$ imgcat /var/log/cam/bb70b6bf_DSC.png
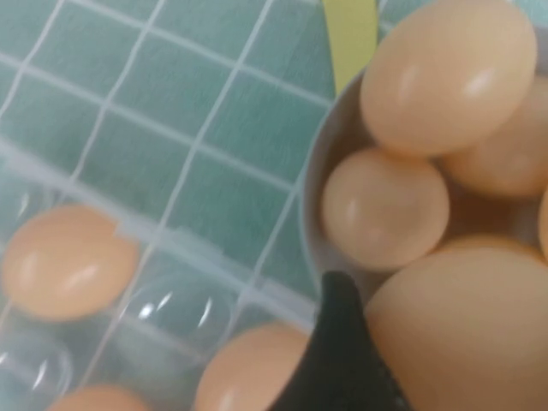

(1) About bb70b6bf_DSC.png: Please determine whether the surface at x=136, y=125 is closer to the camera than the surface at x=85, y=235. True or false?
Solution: False.
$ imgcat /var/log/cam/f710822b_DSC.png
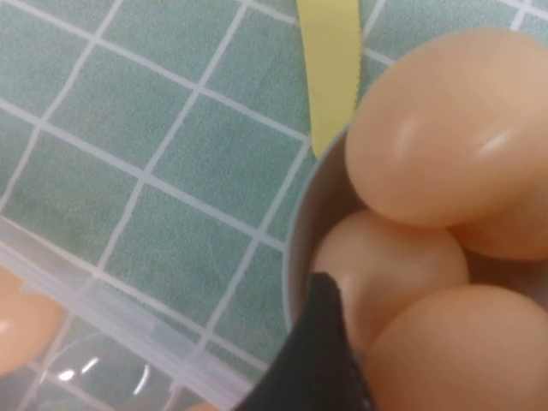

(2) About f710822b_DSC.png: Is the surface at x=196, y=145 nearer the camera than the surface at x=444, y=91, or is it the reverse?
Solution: The surface at x=444, y=91.
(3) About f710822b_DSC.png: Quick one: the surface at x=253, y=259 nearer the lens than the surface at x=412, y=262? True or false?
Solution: False.
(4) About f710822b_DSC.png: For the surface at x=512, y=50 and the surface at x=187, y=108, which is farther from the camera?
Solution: The surface at x=187, y=108.
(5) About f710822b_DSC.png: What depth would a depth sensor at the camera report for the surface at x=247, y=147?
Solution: 18.2 centimetres.
